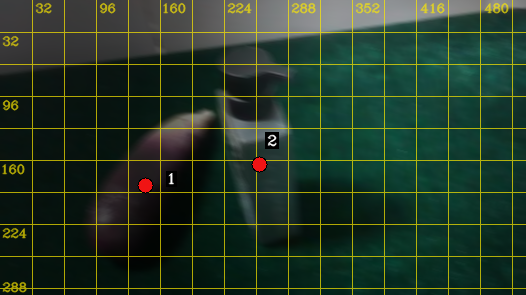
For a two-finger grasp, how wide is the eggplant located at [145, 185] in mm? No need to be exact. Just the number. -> 44
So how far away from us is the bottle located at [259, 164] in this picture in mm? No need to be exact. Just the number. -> 430
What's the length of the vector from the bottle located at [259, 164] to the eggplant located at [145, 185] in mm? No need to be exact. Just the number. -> 102
